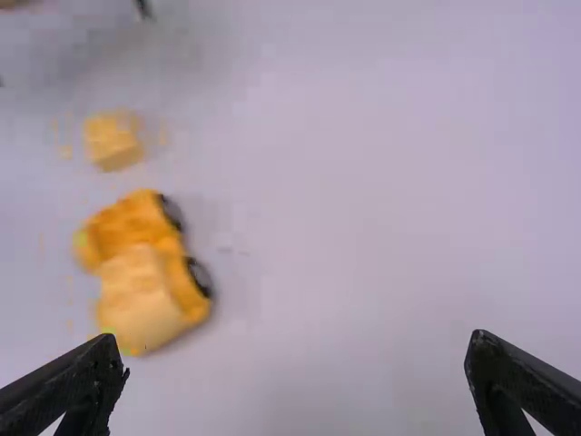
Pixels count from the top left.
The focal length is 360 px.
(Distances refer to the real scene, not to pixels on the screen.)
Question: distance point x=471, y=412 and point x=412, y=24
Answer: Approx. 0.270 meters.

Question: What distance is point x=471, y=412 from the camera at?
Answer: Approx. 0.177 meters.

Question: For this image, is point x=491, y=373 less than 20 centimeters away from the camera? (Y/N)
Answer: Y.

